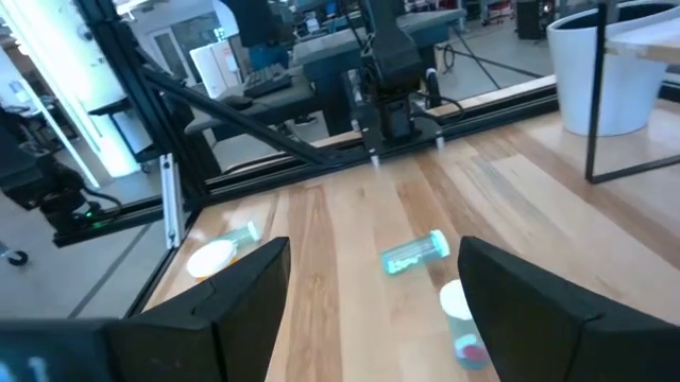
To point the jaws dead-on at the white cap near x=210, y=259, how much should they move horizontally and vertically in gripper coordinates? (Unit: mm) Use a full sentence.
To line the gripper up with the white cap near x=210, y=259 in its own frame, it should move 137 mm to the left and 116 mm down.

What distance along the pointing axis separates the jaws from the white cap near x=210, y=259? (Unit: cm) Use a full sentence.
Depth-wise, along the approach, the white cap near x=210, y=259 lies in front of the fingers by 18.3 cm.

